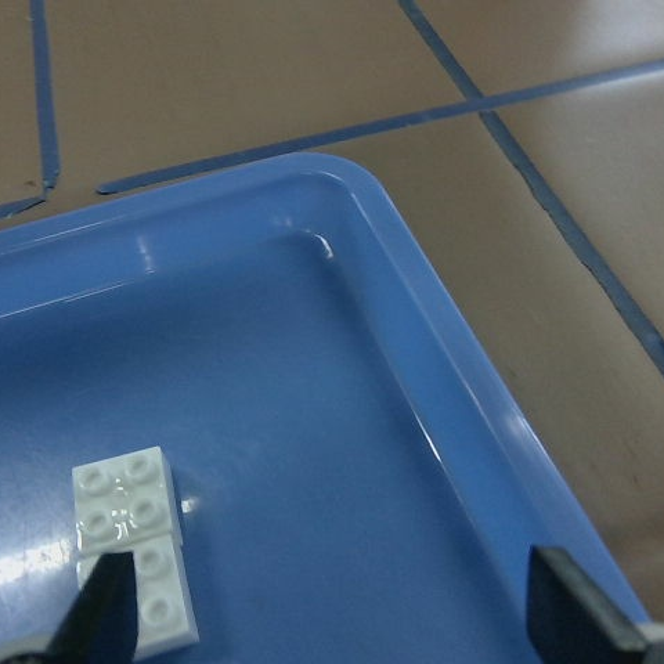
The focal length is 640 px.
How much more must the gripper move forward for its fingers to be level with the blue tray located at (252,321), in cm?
approx. 13.1 centimetres
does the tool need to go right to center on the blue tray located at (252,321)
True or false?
false
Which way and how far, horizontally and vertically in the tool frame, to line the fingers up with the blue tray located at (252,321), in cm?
2.5 centimetres left, 4.8 centimetres up
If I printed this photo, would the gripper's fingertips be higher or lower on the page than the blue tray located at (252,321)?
lower
